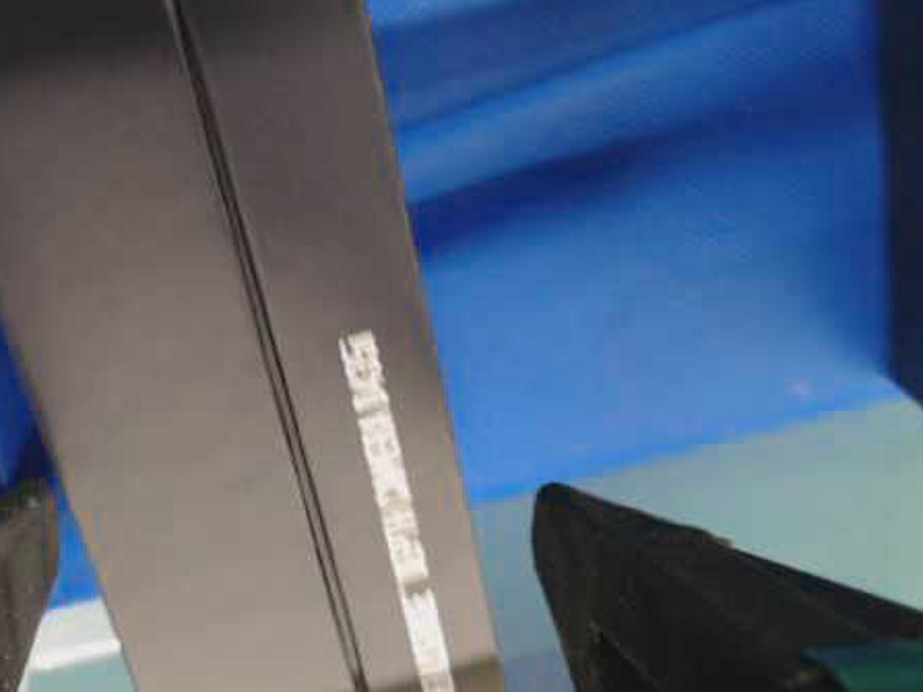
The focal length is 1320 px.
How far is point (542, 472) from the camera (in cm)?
28.7
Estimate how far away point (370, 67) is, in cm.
15.4
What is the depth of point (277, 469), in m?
0.175
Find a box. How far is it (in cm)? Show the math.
Location: (244, 395)
Edge pixels: (47, 428), (429, 329)
Size in pixels = √((429 − 47)² + (428 − 329)²) = 395 px
Actual size ≈ 5.1 cm
Distance = focal length × actual size / size in pixels = 1320 × 5.1 / 395 = 17.0 cm
